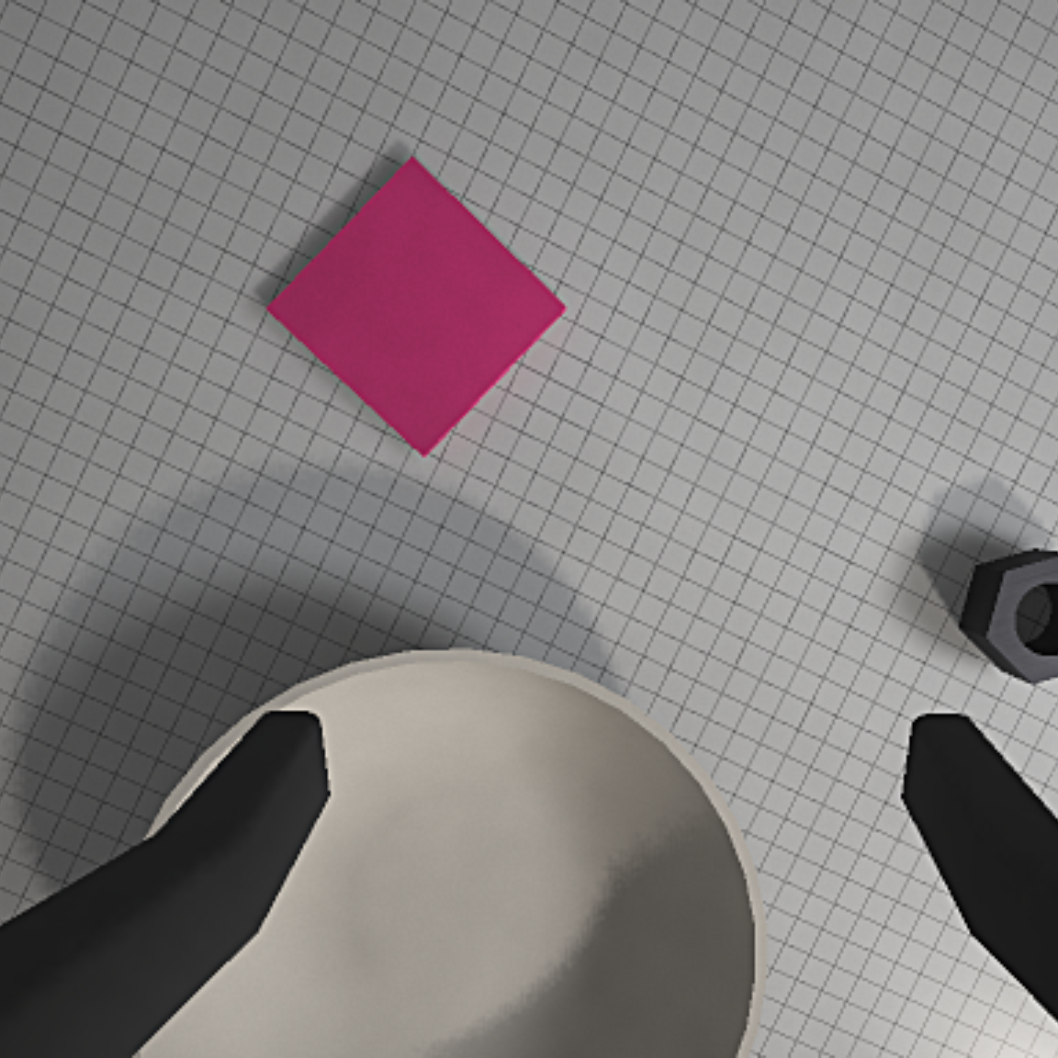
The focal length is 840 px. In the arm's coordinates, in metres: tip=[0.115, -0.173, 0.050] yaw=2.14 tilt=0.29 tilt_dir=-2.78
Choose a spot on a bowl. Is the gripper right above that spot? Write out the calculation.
Bowl: pixel (491, 880)
Spot straight below the gripper: (587, 598)
Error right in the image: about -0.026 m
Error up in the image: about -0.078 m
Image right, in the arm's axes = (cos(yaw), sin(yaw)) = (cos(2.14), sin(2.14)) = (-0.539, 0.842)
Image up, in the arm's axes = (-sin(yaw), cos(yaw)) = (-0.842, -0.539)
Move = error right * image right + error up * image up = -0.026 * (-0.539, 0.842) + (-0.078) * (-0.842, -0.539) = (0.080, 0.020) m
Target = tip + move = (0.115, -0.173) + (0.080, 0.020) = (0.195, -0.153) m
Distance to move = sqrt(0.080^2 + 0.020^2) = 0.082 m
Lined up (within 0.02 m)? 0.082 >= 0.02, so no
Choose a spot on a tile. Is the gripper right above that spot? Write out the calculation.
Tile: pixel (417, 307)
Spot straight below the gripper: (587, 598)
Error right in the image: about -0.046 m
Error up in the image: about 0.079 m
Image right, in the arm's axes = (cos(yaw), sin(yaw)) = (cos(2.14), sin(2.14)) = (-0.539, 0.842)
Image up, in the arm's axes = (-sin(yaw), cos(yaw)) = (-0.842, -0.539)
Move = error right * image right + error up * image up = -0.046 * (-0.539, 0.842) + 0.079 * (-0.842, -0.539) = (-0.042, -0.081) m
Target = tip + move = (0.115, -0.173) + (-0.042, -0.081) = (0.073, -0.254) m
Distance to move = sqrt((-0.042)^2 + (-0.081)^2) = 0.091 m
Lined up (within 0.02 m)? 0.091 >= 0.02, so no
